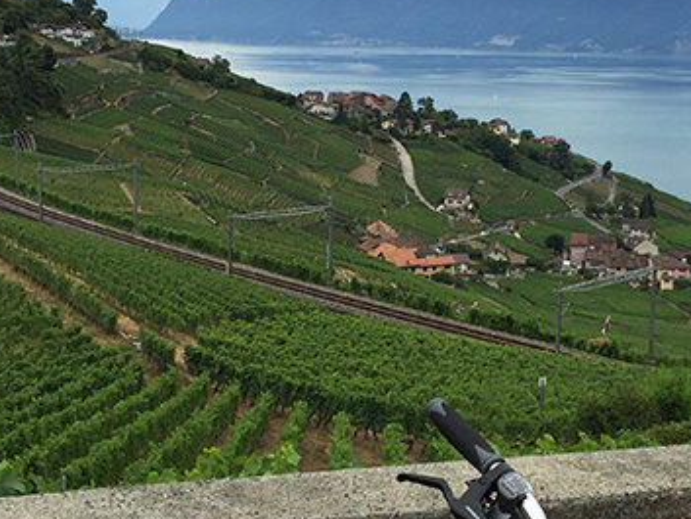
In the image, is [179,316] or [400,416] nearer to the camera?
[400,416]

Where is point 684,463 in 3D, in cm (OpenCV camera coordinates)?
(177, 106, 488)

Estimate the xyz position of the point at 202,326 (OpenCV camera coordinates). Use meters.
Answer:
(-4.82, 2.27, 32.29)

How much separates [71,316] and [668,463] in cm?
2839

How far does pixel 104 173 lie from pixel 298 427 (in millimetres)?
59915

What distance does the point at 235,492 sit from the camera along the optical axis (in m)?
4.33

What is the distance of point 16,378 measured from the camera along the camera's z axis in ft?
77.1

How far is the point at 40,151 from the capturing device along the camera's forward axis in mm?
80907

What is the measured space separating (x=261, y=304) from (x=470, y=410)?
15819 millimetres

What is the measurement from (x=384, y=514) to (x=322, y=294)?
41.4 meters

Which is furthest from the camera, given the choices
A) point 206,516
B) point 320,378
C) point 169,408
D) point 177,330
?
point 177,330

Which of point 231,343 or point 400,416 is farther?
point 231,343

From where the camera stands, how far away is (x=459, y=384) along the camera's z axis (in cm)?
2798

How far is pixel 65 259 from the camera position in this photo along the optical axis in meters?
37.7

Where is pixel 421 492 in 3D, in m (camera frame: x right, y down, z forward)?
(0.36, 1.09, 4.41)

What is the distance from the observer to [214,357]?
27.1 meters

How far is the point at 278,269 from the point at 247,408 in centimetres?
2481

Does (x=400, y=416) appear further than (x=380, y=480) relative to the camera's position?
Yes

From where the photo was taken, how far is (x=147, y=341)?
1104 inches

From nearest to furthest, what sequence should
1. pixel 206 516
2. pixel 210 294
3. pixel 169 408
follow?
pixel 206 516 < pixel 169 408 < pixel 210 294

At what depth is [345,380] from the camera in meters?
26.1

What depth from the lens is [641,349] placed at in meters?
47.8

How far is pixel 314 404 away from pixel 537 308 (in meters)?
47.0
